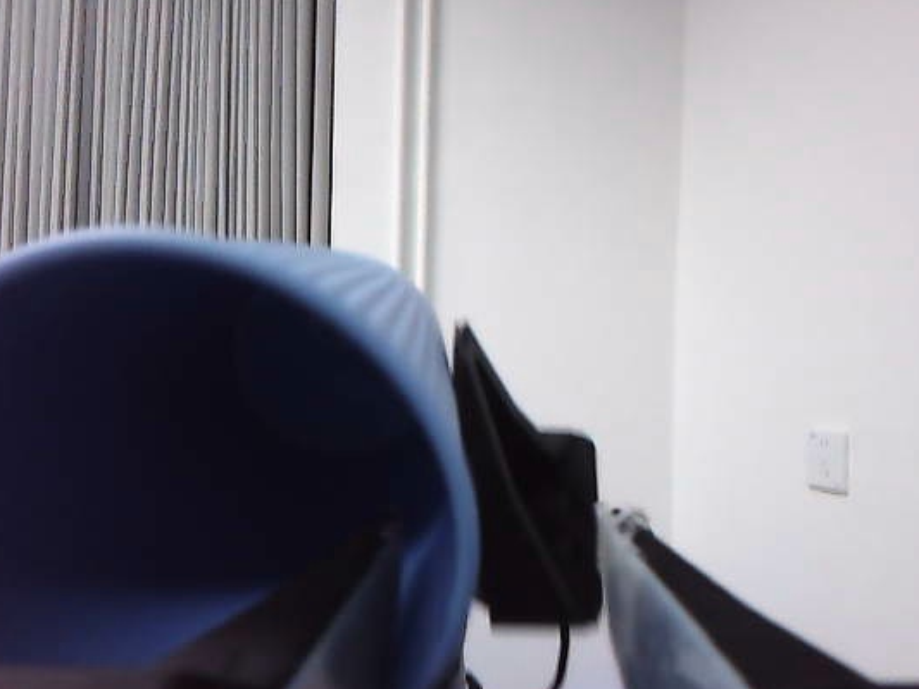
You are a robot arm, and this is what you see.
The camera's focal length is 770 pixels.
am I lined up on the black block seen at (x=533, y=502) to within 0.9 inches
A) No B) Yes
A) No
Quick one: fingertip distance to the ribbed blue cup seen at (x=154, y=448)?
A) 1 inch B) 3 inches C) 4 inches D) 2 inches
B) 3 inches
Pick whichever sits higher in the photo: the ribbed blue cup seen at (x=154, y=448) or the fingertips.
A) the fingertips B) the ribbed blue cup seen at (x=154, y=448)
B) the ribbed blue cup seen at (x=154, y=448)
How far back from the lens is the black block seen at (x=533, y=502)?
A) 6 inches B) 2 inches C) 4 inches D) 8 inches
D) 8 inches
